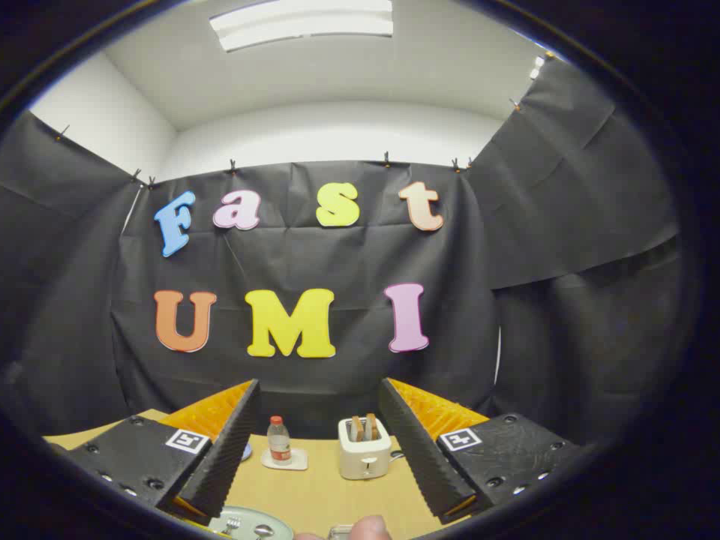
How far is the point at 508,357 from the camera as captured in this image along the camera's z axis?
0.722 m

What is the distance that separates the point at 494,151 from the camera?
0.828 m

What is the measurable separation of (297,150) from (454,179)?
1020 mm

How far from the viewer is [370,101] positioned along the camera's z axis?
168.6 centimetres

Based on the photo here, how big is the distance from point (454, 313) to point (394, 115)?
6.007 feet

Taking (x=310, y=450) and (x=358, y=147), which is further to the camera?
(x=358, y=147)

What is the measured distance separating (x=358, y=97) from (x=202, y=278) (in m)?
2.152

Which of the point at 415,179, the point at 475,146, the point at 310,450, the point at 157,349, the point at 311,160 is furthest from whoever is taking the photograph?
the point at 475,146

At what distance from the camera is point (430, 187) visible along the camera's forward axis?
3.689 feet

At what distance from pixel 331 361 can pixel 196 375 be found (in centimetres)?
58.0

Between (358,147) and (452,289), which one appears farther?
(358,147)

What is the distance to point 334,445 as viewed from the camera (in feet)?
1.959

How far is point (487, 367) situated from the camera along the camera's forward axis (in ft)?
2.581

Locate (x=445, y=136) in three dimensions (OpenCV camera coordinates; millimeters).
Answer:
(717, -1182, 1527)

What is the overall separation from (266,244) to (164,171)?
1.507m

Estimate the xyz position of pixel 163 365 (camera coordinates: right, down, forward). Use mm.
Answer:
(-841, 488, 708)

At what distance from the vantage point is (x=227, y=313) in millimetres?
850

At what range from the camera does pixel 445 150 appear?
4.810 feet

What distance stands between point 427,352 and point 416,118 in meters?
1.978

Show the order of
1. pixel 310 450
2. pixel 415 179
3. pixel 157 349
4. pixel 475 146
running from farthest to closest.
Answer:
pixel 475 146 → pixel 415 179 → pixel 157 349 → pixel 310 450

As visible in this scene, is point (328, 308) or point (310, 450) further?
point (328, 308)

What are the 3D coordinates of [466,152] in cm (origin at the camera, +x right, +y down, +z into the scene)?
(83.3, -99.2, 146.9)

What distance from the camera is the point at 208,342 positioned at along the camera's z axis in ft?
2.606
